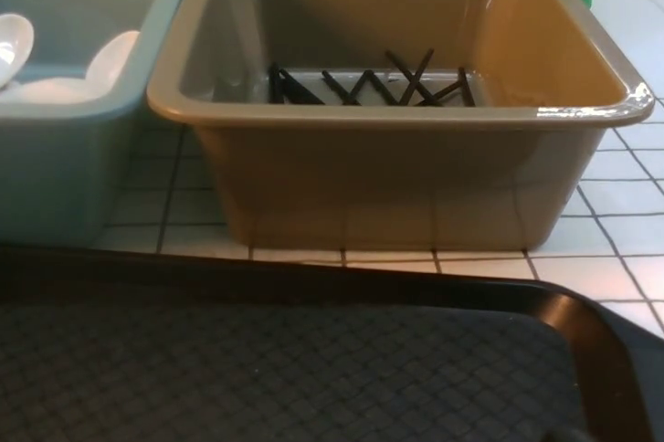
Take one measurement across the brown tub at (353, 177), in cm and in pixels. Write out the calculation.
Real span: about 23.0 cm
Edges: (148, 92), (652, 96)
Span in the image = sqrt((652 - 148)^2 + (96 - 92)^2) = 504 px
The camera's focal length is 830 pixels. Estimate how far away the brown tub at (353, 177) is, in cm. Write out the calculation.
Depth = focal length * real span / span in the image = 830 * 23.0 / 504 = 37.9 cm
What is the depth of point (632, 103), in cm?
37.8
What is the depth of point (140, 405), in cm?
33.0
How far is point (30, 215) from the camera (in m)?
0.400
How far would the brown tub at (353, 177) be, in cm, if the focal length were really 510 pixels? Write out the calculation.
Depth = focal length * real span / span in the image = 510 * 23.0 / 504 = 23.3 cm
